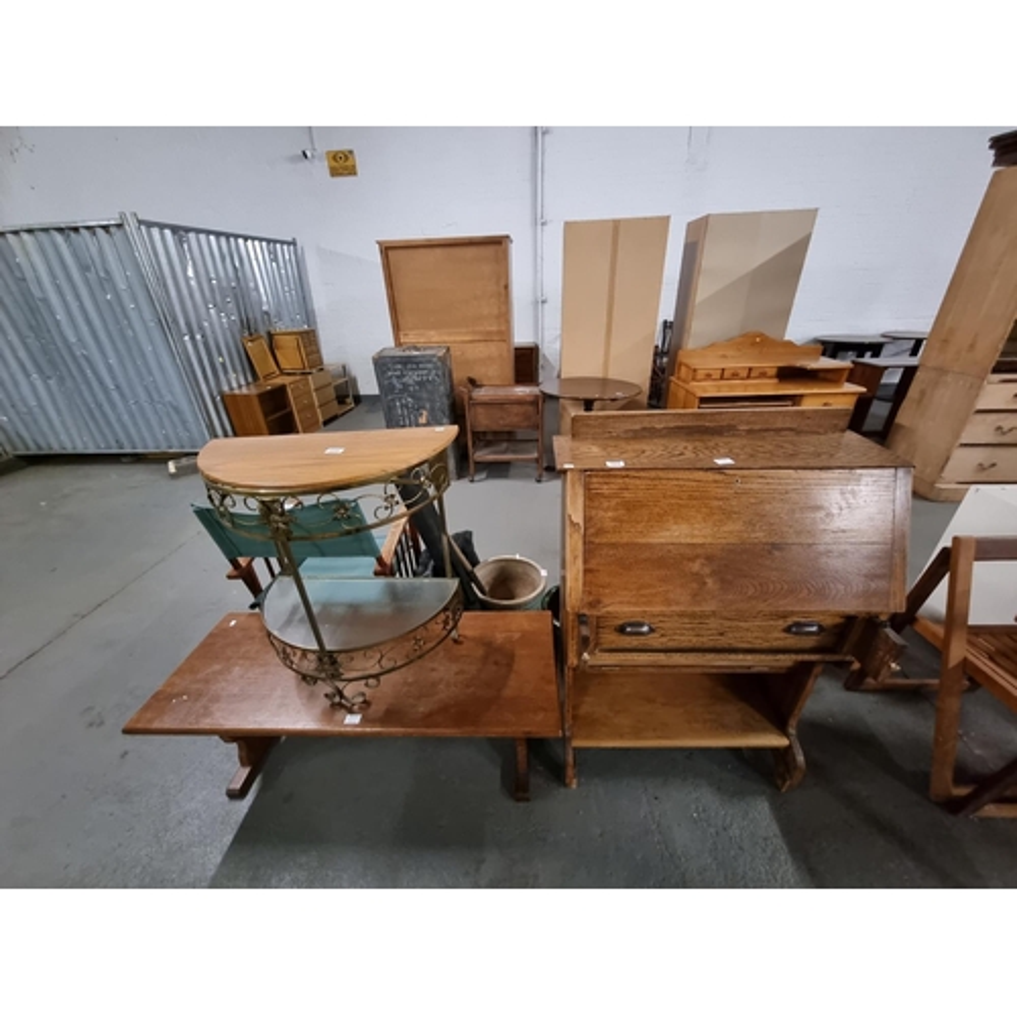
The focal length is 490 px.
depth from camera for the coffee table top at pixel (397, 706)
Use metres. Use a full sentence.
Seen from the camera, the coffee table top at pixel (397, 706) lies at a depth of 1.165 metres.
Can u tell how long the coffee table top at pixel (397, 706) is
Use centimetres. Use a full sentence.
Along its longest axis, the coffee table top at pixel (397, 706) measures 105.0 centimetres.
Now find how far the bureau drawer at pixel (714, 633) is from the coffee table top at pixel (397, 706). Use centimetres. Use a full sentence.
Measured point to point, the coffee table top at pixel (397, 706) and the bureau drawer at pixel (714, 633) are 74.8 centimetres apart.
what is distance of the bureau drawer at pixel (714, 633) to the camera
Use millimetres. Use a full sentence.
The depth of the bureau drawer at pixel (714, 633) is 1049 millimetres.
